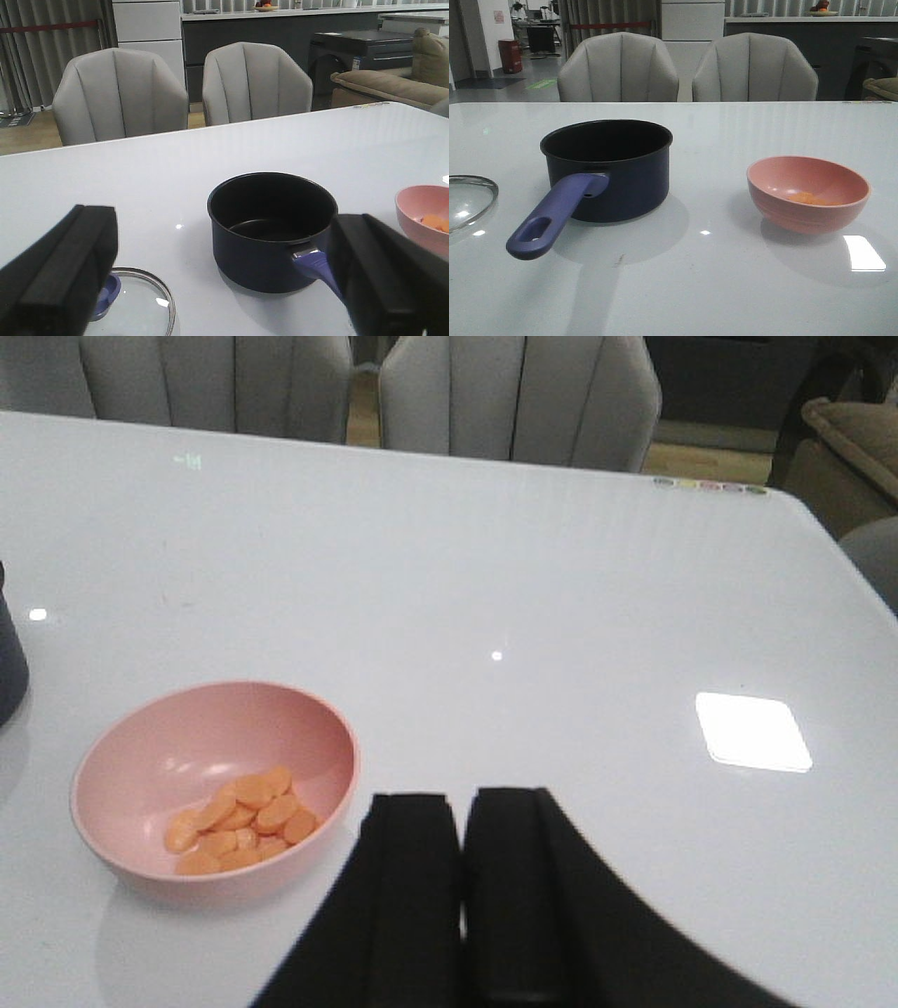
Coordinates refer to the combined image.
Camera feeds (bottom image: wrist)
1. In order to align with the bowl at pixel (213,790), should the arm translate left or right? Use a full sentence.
Horizontally, the bowl at pixel (213,790) is offset from the gripper to the left.
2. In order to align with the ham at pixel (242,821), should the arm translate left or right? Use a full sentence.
Horizontally, the ham at pixel (242,821) is offset from the gripper to the left.
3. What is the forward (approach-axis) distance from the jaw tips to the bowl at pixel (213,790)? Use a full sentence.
Along where the gripper points, the separation between its tips and the bowl at pixel (213,790) is 23.3 centimetres.
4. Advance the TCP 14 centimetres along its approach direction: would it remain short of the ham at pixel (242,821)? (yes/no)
Yes.
